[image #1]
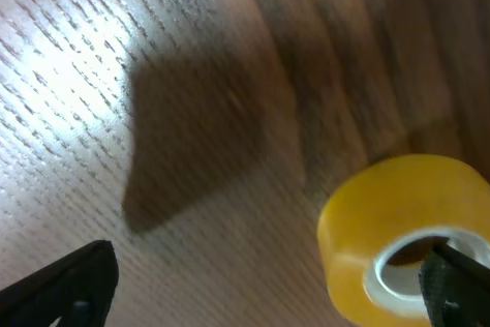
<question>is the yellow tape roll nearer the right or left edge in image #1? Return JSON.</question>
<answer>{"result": "right"}</answer>
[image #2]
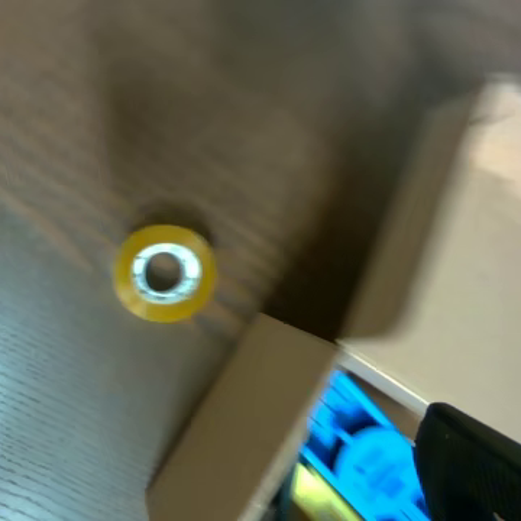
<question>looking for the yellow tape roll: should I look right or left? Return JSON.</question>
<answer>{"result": "left"}</answer>
